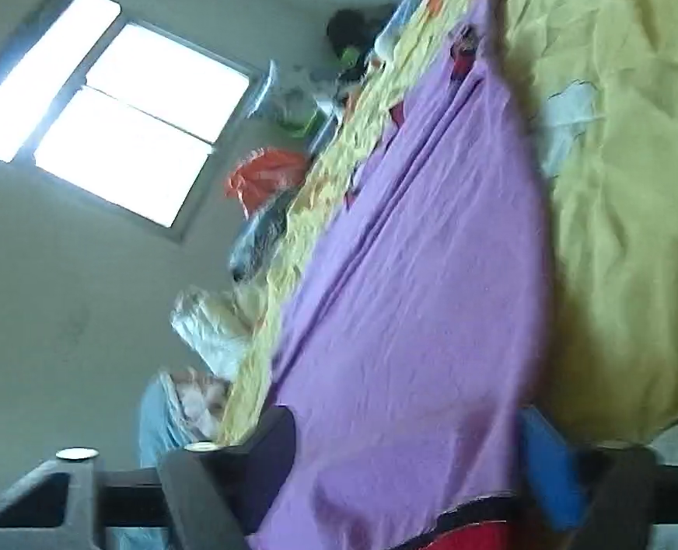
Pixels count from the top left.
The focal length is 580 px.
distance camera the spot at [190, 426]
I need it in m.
around 1.271 m

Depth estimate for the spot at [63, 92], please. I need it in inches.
around 108.7 in

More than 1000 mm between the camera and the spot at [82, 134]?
yes

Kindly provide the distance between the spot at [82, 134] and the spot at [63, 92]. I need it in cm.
around 28.5 cm

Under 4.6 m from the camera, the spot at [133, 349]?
yes

